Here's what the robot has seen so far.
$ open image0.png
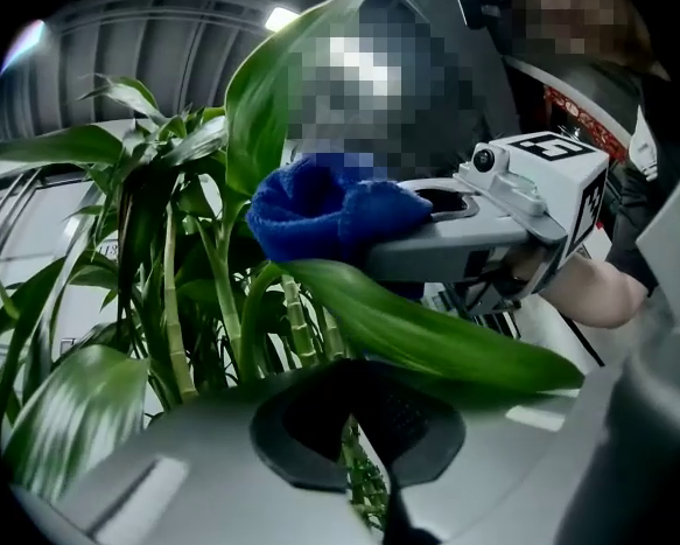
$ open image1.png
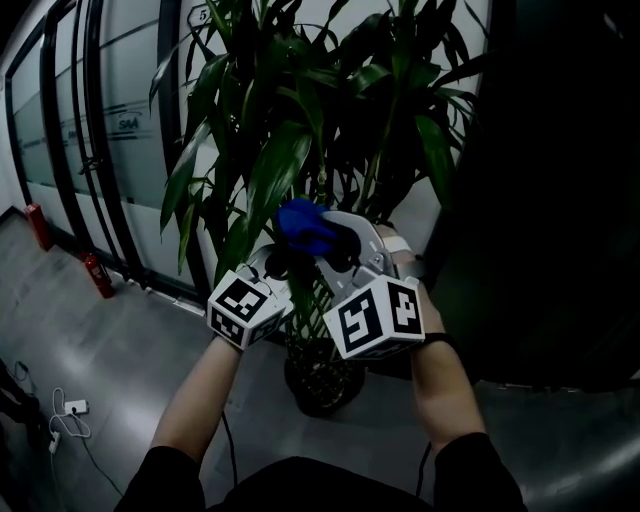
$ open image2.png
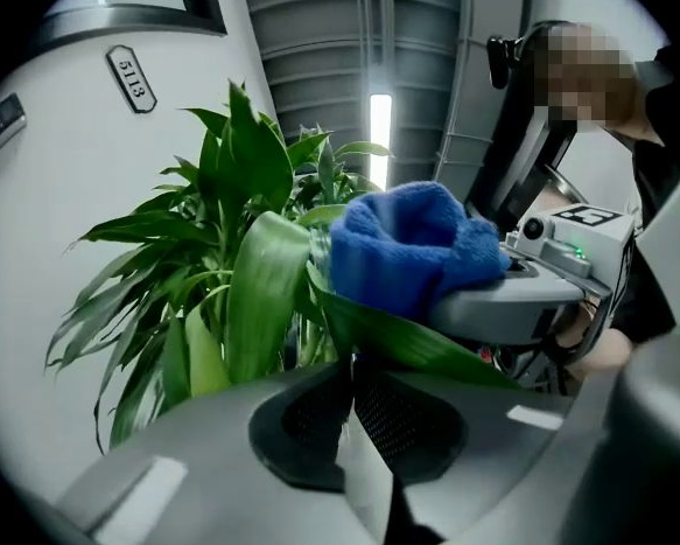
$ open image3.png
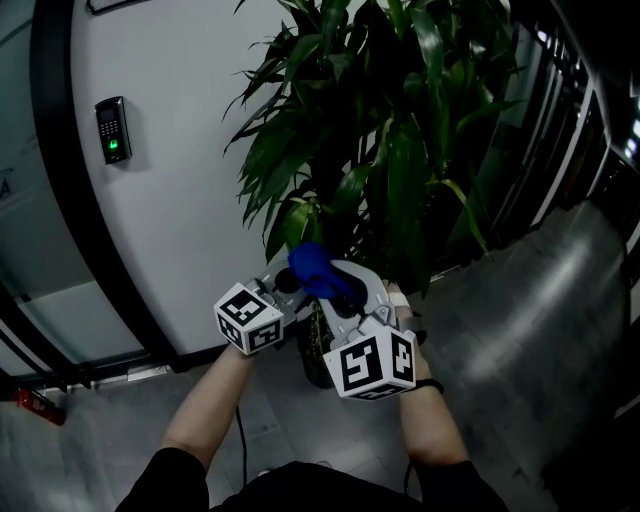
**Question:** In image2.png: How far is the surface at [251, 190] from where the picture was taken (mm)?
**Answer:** 241

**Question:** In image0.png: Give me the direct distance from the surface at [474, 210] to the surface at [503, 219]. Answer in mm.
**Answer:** 24

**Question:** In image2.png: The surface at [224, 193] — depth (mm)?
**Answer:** 240

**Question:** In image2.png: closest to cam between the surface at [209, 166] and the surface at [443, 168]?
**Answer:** surface at [209, 166]

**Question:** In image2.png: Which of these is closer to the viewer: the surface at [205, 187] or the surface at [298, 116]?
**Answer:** surface at [205, 187]

